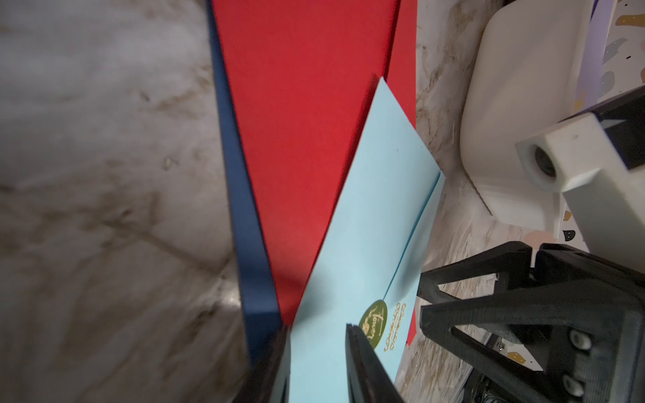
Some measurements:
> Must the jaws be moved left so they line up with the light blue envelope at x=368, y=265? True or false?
false
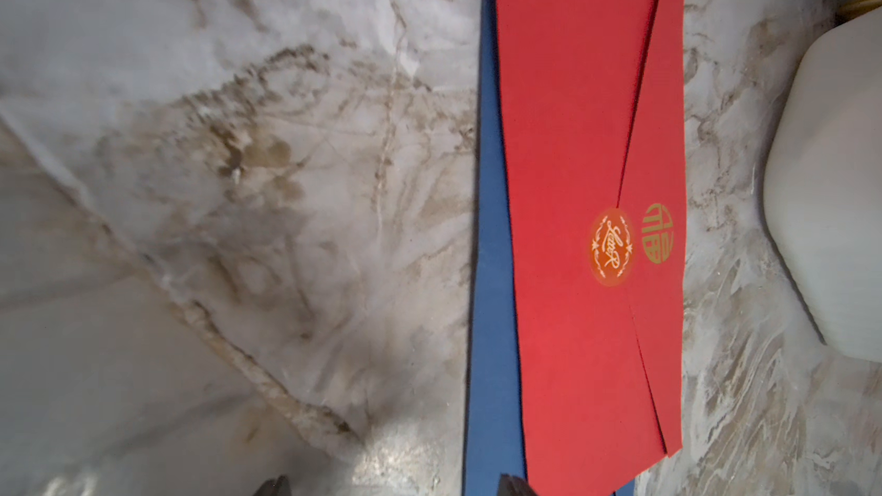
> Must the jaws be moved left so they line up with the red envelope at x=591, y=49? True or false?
false
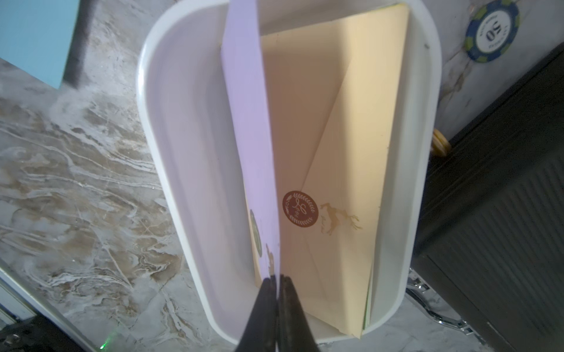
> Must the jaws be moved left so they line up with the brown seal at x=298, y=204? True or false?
false
